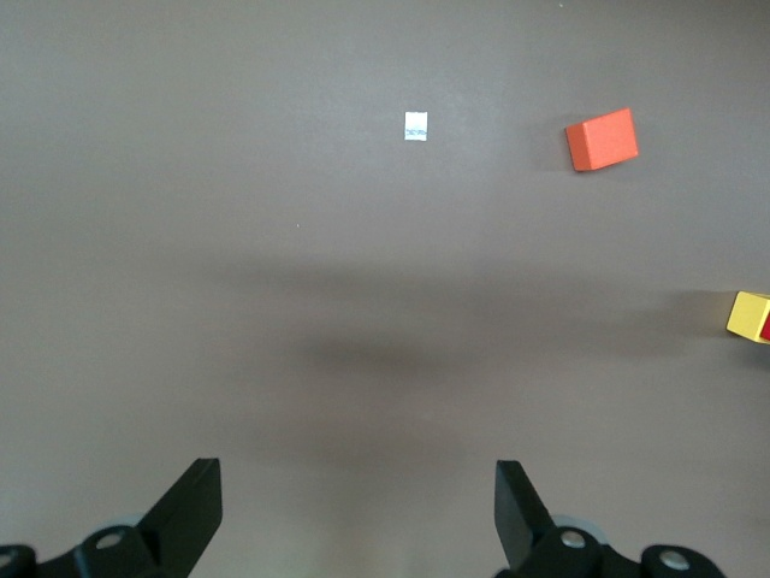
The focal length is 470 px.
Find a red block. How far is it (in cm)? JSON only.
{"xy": [603, 141], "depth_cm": 47.6}
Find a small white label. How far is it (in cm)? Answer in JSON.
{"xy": [415, 125], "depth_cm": 50.8}
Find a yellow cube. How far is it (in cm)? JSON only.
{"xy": [750, 313], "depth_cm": 53.4}
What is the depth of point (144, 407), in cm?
58.9
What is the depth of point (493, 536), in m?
0.635
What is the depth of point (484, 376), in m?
0.579
